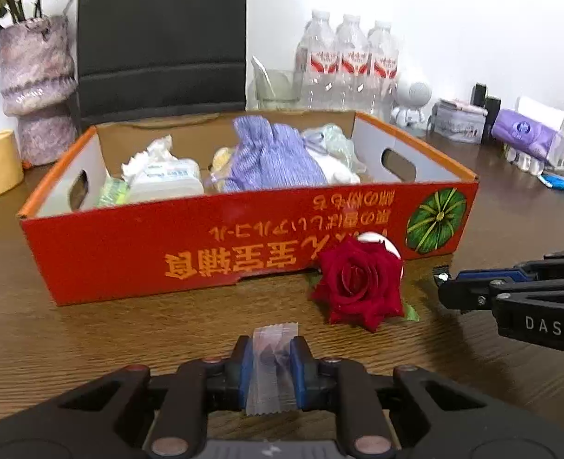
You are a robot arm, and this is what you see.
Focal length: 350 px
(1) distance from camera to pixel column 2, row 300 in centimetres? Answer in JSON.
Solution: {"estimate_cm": 19.9}
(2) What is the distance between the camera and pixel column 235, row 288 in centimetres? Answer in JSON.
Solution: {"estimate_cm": 22.9}
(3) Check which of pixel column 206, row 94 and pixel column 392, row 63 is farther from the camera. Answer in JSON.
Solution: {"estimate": "pixel column 392, row 63"}
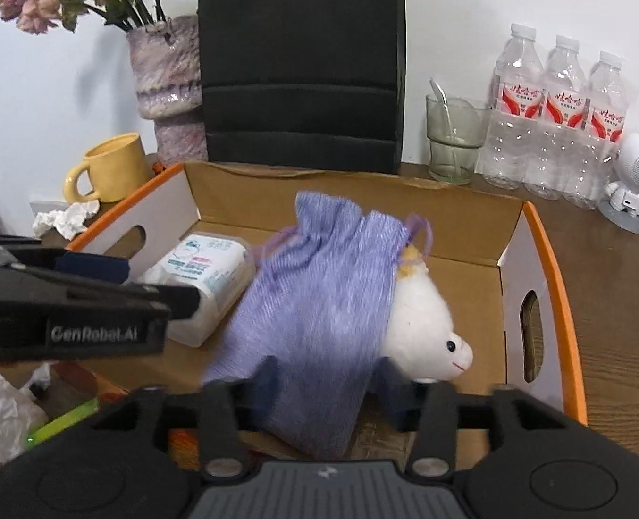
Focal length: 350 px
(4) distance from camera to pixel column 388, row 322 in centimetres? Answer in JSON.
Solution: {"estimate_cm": 18.4}
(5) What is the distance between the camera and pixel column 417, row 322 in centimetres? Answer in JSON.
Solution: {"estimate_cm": 18.6}
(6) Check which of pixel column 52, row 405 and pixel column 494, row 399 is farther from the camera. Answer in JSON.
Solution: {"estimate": "pixel column 52, row 405"}
